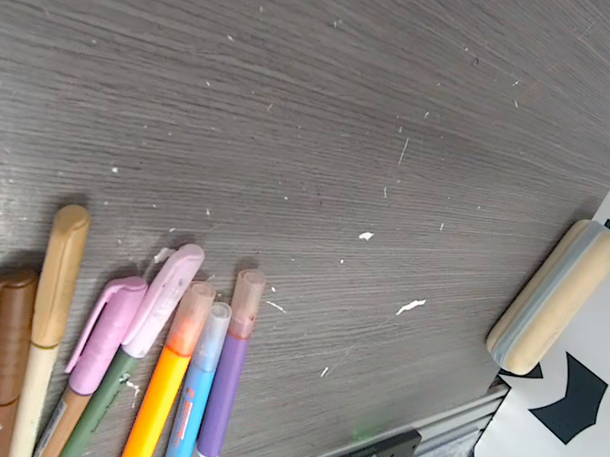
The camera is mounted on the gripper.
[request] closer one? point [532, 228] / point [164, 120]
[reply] point [164, 120]
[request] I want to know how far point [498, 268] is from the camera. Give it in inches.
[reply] around 18.6 inches
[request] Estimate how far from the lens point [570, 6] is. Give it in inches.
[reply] around 13.0 inches
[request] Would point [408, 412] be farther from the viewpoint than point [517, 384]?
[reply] no
